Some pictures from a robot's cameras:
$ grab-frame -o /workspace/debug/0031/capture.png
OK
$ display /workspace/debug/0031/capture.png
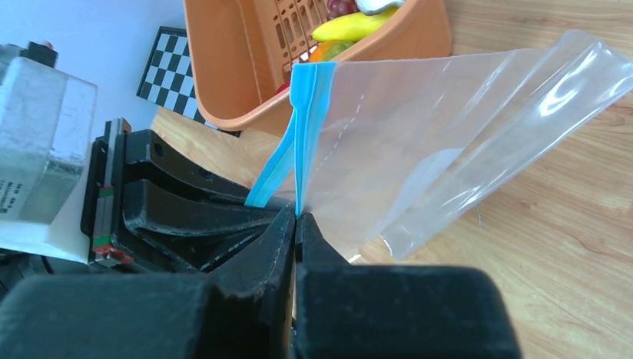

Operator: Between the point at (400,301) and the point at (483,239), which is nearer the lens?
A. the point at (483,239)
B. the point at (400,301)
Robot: B.
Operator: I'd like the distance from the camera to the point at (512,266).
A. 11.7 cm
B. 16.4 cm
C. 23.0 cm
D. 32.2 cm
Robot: D.
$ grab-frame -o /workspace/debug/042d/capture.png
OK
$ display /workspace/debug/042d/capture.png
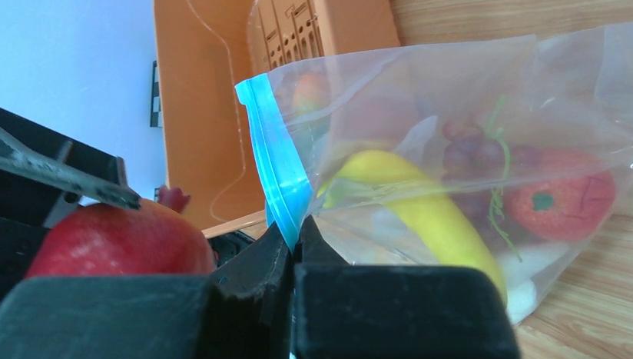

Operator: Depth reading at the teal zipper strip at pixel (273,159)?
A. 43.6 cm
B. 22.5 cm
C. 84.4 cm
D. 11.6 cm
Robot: D.
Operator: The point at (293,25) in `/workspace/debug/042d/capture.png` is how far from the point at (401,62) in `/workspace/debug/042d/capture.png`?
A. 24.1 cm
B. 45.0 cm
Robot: A.
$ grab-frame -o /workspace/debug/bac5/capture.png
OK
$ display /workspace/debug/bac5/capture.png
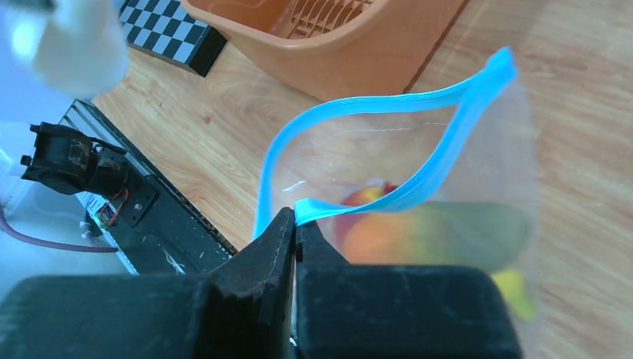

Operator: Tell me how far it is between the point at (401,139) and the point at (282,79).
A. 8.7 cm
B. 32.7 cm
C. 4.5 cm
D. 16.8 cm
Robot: D.
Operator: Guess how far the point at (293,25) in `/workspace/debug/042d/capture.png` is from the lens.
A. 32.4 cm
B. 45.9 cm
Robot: B.
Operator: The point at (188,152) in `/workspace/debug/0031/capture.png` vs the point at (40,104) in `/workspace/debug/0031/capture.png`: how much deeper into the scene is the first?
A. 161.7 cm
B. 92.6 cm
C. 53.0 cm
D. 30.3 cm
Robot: C.
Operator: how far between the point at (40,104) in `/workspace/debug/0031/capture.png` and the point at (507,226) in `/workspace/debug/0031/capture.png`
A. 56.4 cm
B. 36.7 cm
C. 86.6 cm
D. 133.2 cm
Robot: B.
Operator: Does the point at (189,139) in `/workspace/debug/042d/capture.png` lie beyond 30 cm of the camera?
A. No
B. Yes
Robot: B.
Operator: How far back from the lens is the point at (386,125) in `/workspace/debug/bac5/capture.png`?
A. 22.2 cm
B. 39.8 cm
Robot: B.
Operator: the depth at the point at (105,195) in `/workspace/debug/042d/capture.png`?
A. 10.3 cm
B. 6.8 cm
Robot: A.
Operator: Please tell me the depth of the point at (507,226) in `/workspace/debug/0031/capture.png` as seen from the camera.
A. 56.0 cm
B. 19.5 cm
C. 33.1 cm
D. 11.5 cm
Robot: C.
